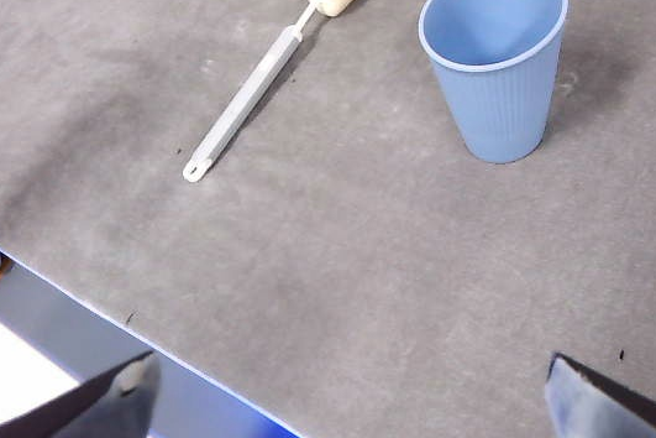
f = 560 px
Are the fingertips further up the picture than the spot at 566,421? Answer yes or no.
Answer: Yes.
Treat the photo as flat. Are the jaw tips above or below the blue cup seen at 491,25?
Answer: In the photo, the jaw tips are below the blue cup seen at 491,25.
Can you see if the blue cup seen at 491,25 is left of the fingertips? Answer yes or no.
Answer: no
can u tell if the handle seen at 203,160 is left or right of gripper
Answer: Left.
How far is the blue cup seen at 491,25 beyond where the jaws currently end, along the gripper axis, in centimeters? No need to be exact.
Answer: About 27 cm, forward only.
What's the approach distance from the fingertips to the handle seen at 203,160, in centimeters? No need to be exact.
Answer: 36 cm.
